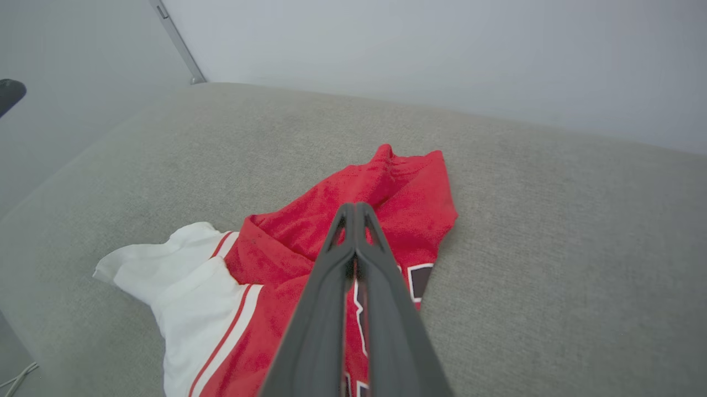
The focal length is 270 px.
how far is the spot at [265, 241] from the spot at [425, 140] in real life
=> The distance of the spot at [425, 140] from the spot at [265, 241] is about 9.2 inches.
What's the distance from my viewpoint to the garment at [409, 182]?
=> Measured from the camera, the garment at [409, 182] is 10.5 inches away.
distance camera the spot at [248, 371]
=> In this image, the depth of the spot at [248, 371] is roughly 6.7 inches.
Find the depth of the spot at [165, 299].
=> The photo places the spot at [165, 299] at a depth of 8.5 inches.
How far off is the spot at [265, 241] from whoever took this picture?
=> From the viewpoint of this photo, the spot at [265, 241] is 8.8 inches away.
